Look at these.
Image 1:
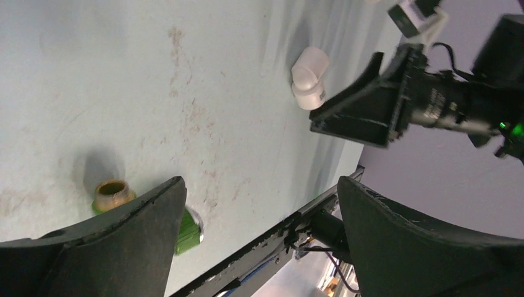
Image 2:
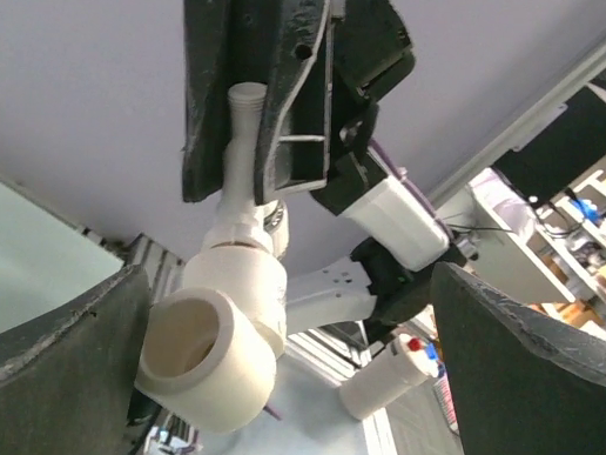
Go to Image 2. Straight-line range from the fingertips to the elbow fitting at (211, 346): 1.2 in.
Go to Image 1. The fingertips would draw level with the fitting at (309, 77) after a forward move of 7.0 in.
